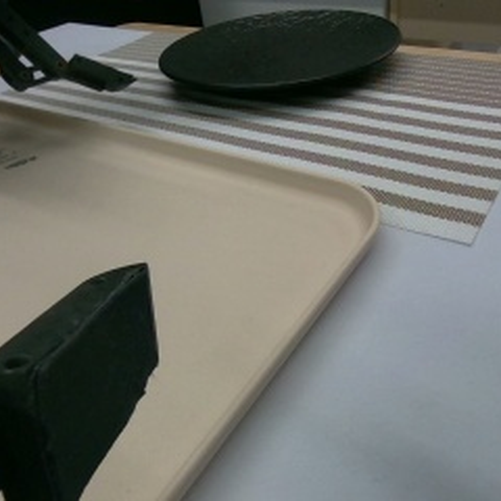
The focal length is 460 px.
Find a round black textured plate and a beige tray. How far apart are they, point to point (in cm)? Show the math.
Round black textured plate: pixel (289, 49), depth ≈ 41.6 cm
Beige tray: pixel (251, 232), depth ≈ 22.2 cm
Offset across the image ≈ 17.6 cm
Depth offset = 41.6 − 22.2 = 19.4 cm
Distance = √(offset across the image² + depth offset²) = √(17.6² + 19.4²) = 26.2 cm
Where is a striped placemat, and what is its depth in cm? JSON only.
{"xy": [414, 130], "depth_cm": 29.6}
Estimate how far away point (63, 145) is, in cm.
31.8
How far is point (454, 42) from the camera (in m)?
1.383
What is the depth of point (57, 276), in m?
0.210
